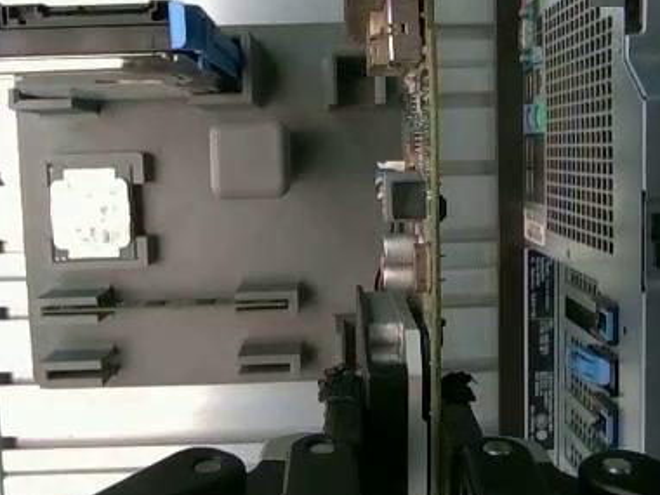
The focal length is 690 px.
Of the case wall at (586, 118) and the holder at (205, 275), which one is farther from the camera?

holder

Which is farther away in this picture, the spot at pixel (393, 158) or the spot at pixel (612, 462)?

spot at pixel (393, 158)

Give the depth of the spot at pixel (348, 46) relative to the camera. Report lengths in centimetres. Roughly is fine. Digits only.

38

